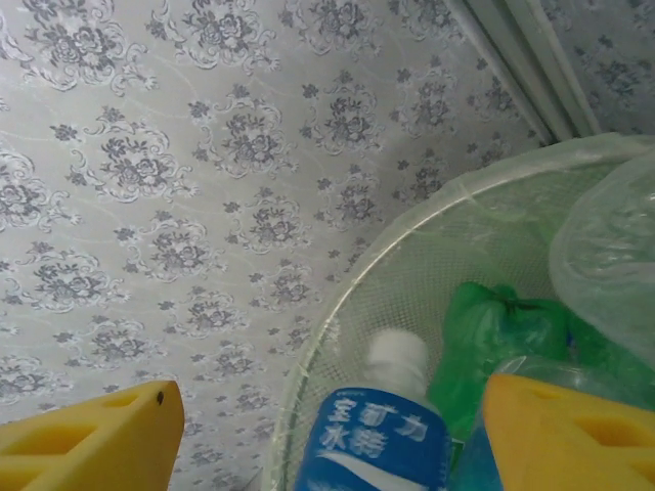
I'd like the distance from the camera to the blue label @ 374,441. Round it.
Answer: 16 cm.
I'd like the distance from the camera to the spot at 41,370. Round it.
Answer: 35 cm.
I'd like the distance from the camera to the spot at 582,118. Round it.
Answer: 40 cm.
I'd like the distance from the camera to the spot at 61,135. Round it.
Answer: 26 cm.
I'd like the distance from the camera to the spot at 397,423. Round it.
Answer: 16 cm.
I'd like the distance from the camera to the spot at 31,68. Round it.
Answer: 23 cm.
